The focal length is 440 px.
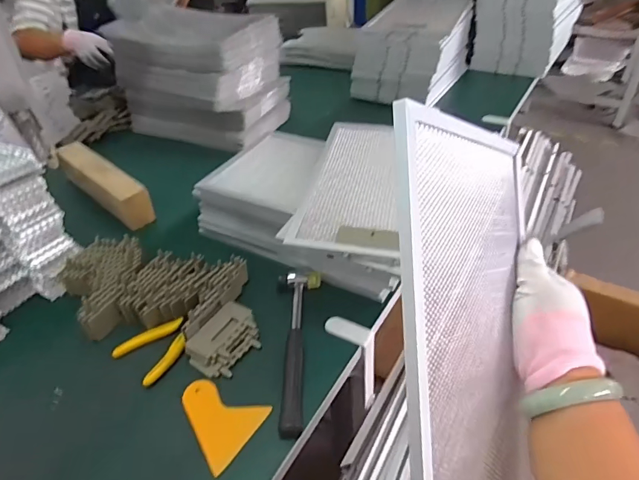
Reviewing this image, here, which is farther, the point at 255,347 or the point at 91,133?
the point at 91,133

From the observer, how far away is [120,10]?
1314 millimetres

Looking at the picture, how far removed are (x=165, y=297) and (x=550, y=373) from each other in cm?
44.7

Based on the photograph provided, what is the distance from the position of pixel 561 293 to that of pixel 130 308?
493 millimetres

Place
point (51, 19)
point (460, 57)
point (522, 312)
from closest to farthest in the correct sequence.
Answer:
point (522, 312), point (460, 57), point (51, 19)

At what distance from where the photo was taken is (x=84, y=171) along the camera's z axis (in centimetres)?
78.4

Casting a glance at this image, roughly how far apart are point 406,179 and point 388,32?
0.877 m

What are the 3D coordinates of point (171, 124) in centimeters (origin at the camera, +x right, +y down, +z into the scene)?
(-34.8, -27.1, 103.5)

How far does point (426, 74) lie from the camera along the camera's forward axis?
1009mm

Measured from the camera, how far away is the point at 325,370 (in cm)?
52.9

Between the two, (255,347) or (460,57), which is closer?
(255,347)

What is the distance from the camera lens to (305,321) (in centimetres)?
58.5

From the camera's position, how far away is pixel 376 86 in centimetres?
109.2

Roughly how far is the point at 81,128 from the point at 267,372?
826 millimetres

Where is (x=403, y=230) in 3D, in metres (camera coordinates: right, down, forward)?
(0.051, -0.006, 0.266)

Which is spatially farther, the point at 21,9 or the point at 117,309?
the point at 21,9

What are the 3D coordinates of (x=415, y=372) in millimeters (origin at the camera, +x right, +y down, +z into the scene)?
(57, 79, 262)

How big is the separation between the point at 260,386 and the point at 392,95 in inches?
31.85

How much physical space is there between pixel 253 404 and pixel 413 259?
32.4 centimetres

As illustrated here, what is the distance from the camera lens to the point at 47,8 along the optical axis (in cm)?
135.8

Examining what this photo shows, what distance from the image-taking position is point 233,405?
499 millimetres

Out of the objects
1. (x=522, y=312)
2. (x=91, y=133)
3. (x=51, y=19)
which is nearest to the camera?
(x=522, y=312)

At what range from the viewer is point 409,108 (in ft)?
0.888
